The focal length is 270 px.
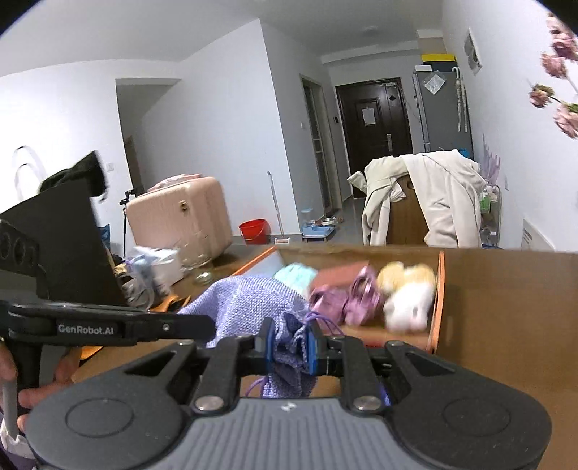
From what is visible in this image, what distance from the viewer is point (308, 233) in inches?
119.34

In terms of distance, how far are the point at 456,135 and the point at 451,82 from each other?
0.589 metres

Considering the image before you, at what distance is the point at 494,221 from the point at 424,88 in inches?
63.92

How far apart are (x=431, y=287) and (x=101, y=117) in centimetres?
317.9

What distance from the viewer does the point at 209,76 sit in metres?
2.647

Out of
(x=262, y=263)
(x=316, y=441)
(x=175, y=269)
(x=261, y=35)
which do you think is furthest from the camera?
(x=261, y=35)

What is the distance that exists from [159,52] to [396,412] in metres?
3.768

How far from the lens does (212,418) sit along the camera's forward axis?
5.1cm

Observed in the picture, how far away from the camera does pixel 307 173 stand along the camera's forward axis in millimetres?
3227

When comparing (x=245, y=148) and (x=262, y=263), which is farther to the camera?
(x=245, y=148)

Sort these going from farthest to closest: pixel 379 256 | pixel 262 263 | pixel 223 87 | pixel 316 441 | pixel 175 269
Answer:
pixel 223 87 > pixel 175 269 > pixel 262 263 > pixel 379 256 > pixel 316 441

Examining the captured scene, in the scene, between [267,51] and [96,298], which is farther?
[267,51]

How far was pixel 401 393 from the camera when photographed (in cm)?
6.4

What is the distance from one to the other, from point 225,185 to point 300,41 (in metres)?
2.437

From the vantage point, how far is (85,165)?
41.4 cm

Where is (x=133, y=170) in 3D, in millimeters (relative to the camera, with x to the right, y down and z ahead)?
(-2736, -1573, 3913)

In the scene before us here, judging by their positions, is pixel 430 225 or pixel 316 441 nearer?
pixel 316 441

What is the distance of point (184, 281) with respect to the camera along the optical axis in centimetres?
66.0

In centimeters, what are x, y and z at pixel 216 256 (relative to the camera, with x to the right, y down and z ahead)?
(-20.5, -1.3, 72.6)

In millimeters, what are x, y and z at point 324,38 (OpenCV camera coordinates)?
(501, -3228, 2879)

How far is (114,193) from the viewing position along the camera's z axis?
91.56 inches

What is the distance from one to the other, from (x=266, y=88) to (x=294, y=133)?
639 millimetres

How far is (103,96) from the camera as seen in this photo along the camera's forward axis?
1.967 metres
